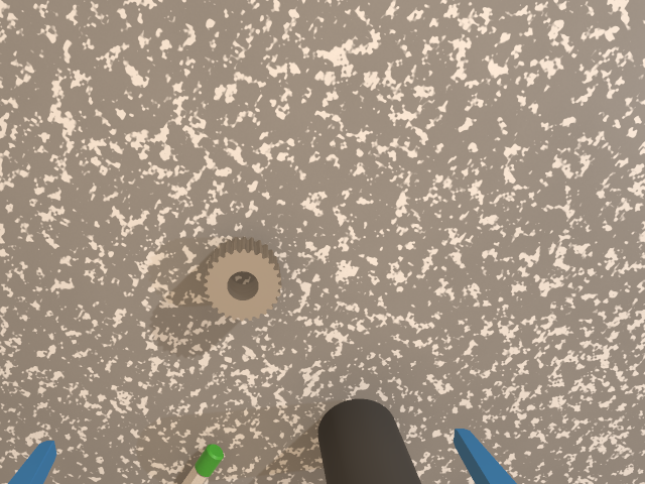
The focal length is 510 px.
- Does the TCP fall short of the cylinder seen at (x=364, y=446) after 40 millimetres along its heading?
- Yes.
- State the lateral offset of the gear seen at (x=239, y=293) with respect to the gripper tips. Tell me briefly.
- 5 millimetres to the left, roughly.
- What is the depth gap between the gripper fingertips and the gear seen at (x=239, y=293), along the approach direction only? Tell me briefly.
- 94 millimetres.
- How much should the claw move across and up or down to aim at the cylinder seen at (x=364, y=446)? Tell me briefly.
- Move 48 millimetres to the right and 63 millimetres down.
